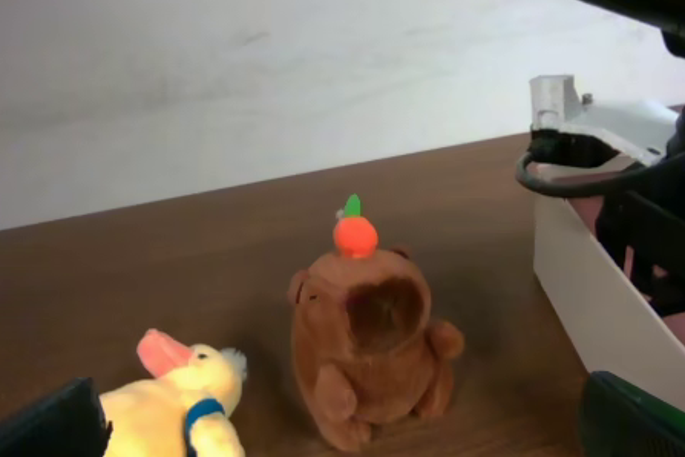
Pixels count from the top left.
left or right of the jaws: the yellow duck plush
left

Say whether I should move up or down, in my camera's view, to point at the yellow duck plush.
down

How far ahead of the fingertips is the yellow duck plush, measured along the gripper's pointing direction?
0.121 meters

